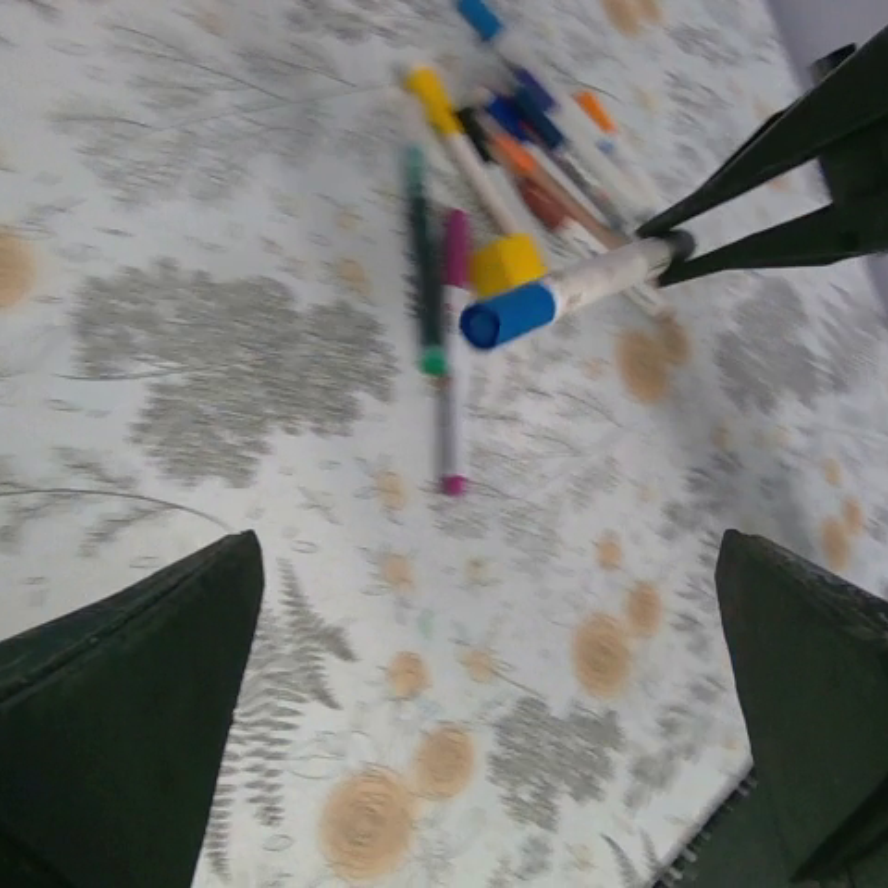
approach-axis distance from fingertips to the yellow cube: 0.235m
the stubby blue cap at (502, 319) along-axis offset from the fingertips: 0.102m
the yellow cube sideways distance from gripper: 0.004m right
